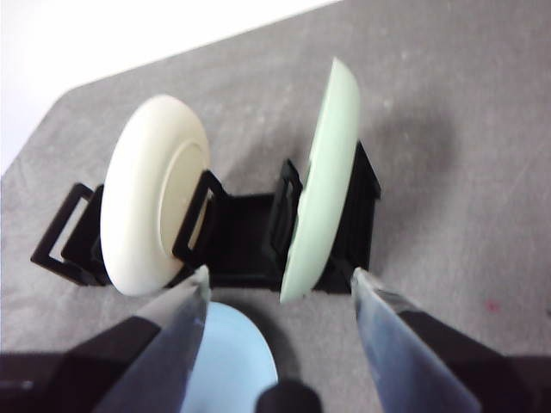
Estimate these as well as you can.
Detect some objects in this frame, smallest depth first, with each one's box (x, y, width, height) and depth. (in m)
light green plate: [280, 59, 80, 243], 0.229 m
light blue plate: [181, 302, 96, 111], 0.363 m

